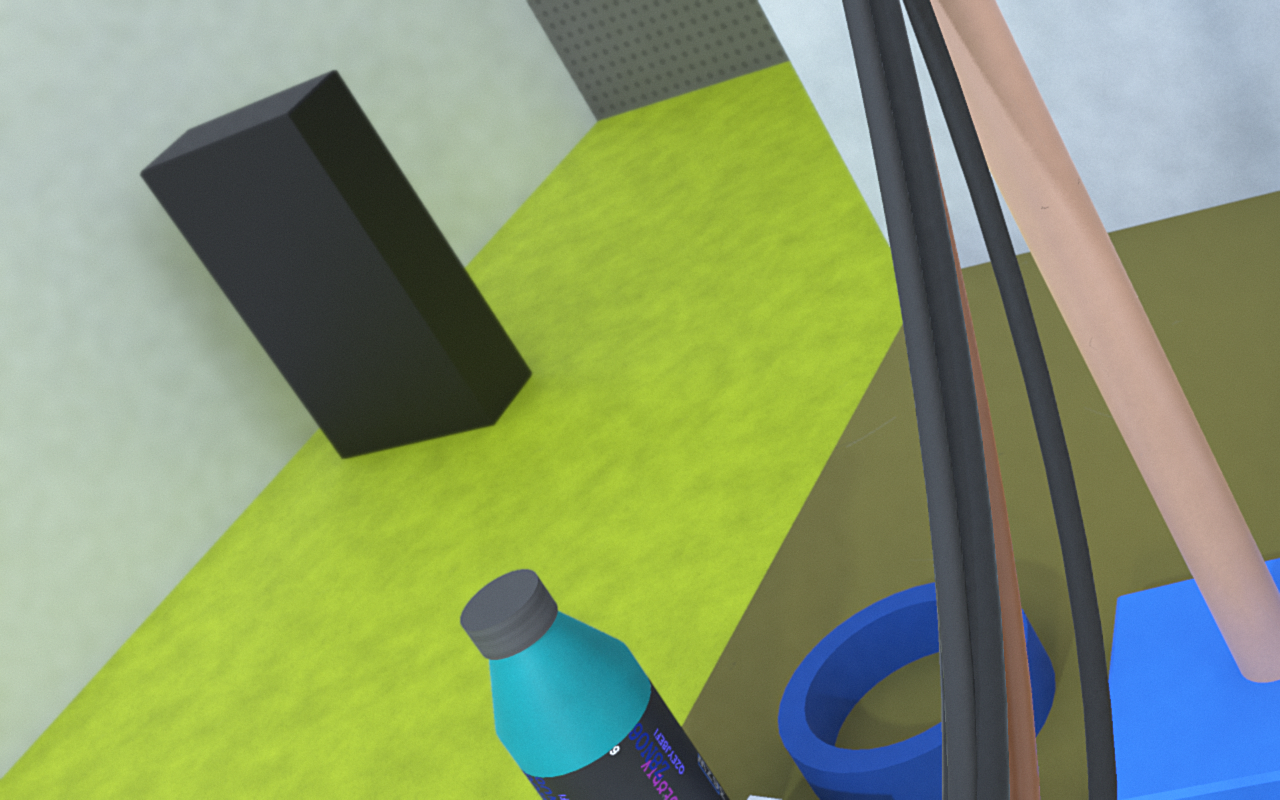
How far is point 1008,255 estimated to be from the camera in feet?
1.592

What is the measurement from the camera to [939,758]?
0.643 m

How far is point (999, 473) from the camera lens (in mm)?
429

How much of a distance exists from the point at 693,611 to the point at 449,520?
26.73 inches

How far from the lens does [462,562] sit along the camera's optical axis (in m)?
2.749

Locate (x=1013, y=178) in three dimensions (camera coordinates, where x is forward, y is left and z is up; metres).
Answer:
(0.526, -0.102, 0.060)

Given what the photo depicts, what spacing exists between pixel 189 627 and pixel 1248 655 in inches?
104.03

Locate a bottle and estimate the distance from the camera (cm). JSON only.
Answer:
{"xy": [578, 703], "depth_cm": 62.6}

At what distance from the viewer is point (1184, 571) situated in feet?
2.266

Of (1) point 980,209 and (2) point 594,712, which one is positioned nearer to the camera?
(1) point 980,209

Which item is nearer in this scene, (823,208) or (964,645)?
(964,645)

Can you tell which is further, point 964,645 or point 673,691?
point 673,691

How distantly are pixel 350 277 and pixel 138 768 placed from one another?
0.814 m

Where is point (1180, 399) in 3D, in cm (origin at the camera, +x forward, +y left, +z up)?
(55.9, -15.7, 0.0)

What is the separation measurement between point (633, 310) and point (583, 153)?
0.956 m

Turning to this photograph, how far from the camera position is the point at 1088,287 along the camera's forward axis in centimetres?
53.8

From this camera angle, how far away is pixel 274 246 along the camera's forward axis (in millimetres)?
3054

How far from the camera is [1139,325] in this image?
1.794 ft
